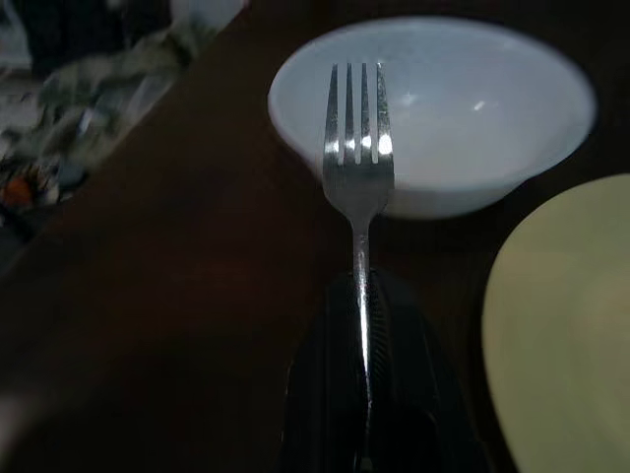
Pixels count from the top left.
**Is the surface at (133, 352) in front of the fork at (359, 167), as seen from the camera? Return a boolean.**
False

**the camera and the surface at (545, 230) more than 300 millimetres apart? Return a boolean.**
False

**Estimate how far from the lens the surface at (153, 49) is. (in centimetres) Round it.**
91 centimetres

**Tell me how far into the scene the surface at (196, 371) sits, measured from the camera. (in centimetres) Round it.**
15 centimetres

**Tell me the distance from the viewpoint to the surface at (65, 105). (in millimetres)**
891 millimetres

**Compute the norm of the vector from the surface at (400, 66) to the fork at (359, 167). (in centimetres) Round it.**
14 centimetres

